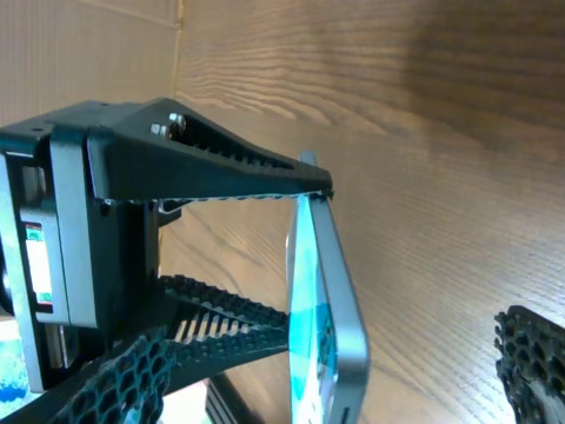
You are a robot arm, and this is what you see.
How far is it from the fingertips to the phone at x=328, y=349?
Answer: 1.2 centimeters
